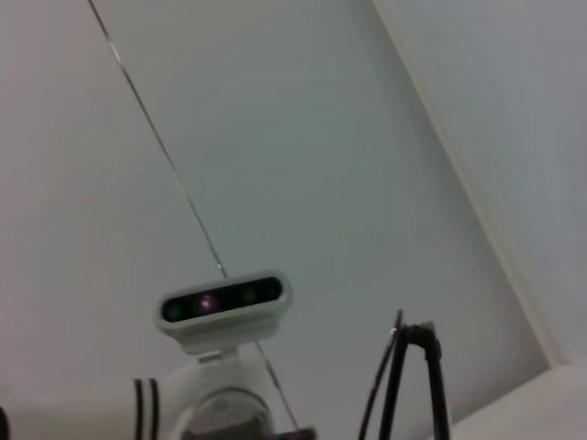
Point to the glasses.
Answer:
[415,332]

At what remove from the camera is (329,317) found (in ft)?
2.307

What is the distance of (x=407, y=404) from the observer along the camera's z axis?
0.722 metres

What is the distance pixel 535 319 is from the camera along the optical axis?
30.35 inches

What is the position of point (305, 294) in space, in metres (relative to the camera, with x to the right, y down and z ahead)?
(0.008, 0.092, 0.697)

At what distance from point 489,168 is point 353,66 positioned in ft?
0.708

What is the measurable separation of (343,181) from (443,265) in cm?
17.7

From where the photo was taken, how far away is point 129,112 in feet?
2.160

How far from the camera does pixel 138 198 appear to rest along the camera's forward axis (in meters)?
0.658

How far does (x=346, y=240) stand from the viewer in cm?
71.1

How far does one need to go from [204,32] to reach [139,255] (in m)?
0.281

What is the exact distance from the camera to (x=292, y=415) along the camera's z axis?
0.687 m

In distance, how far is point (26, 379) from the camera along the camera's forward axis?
0.631 metres

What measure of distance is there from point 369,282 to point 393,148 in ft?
0.585

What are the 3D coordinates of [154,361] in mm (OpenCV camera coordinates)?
(-171, 165, 657)
